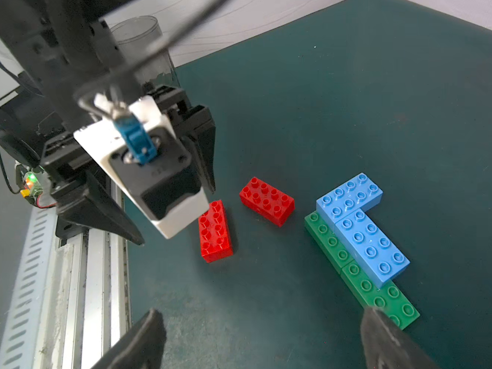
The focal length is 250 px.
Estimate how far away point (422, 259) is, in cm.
26.5
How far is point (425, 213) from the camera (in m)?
0.295
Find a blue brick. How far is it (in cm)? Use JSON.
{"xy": [368, 244], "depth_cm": 24.2}
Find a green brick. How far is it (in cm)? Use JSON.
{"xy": [331, 246], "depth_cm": 26.3}
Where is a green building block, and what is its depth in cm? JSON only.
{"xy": [385, 298], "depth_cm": 23.3}
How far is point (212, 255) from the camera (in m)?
0.286
